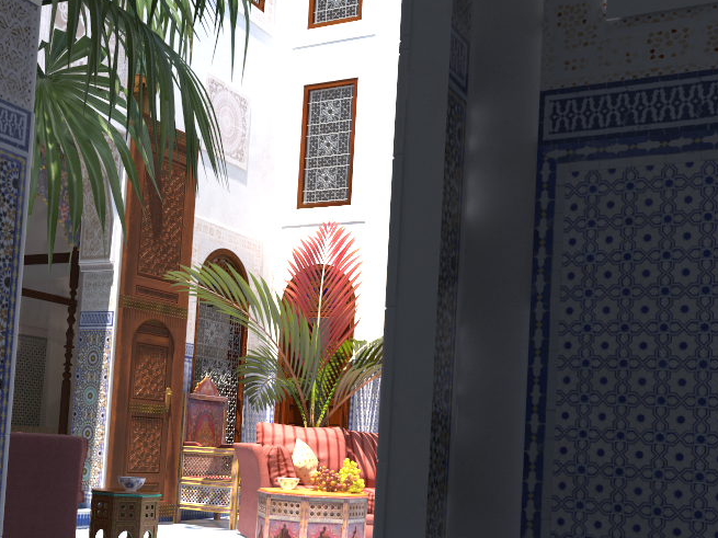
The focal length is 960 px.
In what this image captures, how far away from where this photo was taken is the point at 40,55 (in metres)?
5.41

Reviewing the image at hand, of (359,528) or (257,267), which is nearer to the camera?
(359,528)

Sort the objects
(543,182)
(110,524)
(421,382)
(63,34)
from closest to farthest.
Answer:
(421,382) → (543,182) → (63,34) → (110,524)

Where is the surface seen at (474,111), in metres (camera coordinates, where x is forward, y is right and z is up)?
(1.76, 0.21, 0.28)

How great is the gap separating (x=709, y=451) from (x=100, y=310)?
488 centimetres

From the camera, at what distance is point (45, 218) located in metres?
9.09

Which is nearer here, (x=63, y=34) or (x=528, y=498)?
(x=528, y=498)

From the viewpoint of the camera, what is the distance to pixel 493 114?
1743 millimetres

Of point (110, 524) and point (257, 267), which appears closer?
point (110, 524)

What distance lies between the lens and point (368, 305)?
7.01 metres

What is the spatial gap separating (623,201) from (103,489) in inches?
120

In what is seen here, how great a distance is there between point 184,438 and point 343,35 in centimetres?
333

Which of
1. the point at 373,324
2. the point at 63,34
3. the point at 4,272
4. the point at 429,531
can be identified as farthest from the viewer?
the point at 373,324

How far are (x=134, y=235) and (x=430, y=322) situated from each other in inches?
187

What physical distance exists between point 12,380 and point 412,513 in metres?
1.19

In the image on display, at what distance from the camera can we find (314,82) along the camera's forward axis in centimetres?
760

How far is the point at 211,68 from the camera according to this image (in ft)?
22.5

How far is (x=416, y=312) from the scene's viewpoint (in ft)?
4.63

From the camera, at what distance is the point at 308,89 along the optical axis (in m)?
7.62

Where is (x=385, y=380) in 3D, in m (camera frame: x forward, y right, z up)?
(1.41, 0.04, -0.17)

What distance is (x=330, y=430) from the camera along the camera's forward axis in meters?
5.72

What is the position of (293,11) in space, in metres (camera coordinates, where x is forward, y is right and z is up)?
(7.82, -0.52, 2.00)

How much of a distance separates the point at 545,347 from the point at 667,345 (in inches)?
7.7
